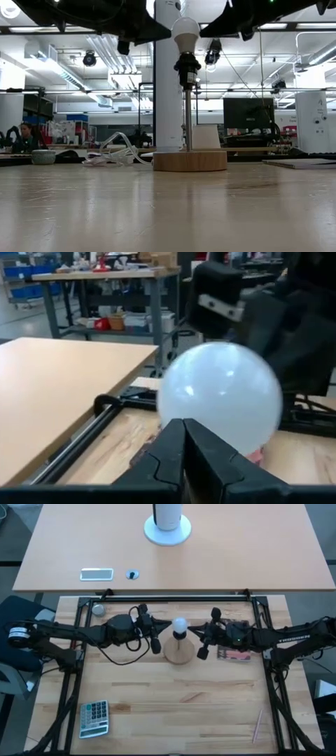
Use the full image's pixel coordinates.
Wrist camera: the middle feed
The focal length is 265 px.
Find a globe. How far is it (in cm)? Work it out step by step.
Location: (222, 394)
Opposite edges: (165, 373), (281, 415)
Apparent size = sqrt((281 - 165)^2 + (415 - 373)^2) = 123 px
Actual size: about 5.7 cm
Distance from the camera = focal length * actual size / apparent size = 265 * 5.7 / 123 = 12.3 cm
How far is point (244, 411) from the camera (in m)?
0.11
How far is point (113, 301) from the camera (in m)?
2.98
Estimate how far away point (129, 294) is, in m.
2.86
